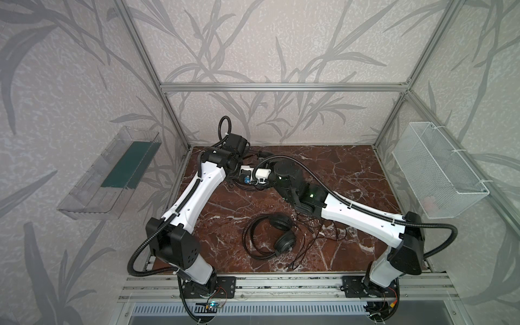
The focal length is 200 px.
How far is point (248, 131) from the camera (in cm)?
120.9
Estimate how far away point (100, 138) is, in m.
0.661
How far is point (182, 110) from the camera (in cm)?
108.1
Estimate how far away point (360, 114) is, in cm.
112.0
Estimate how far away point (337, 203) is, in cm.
49.8
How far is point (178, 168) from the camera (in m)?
1.189
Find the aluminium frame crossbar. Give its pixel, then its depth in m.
(166, 88), 0.956 m
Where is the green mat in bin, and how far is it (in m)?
(137, 158), 0.678 m
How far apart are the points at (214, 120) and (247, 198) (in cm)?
48.4
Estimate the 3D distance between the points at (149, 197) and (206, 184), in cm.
59.3
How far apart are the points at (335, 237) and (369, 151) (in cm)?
60.9
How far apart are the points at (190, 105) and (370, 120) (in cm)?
100.9
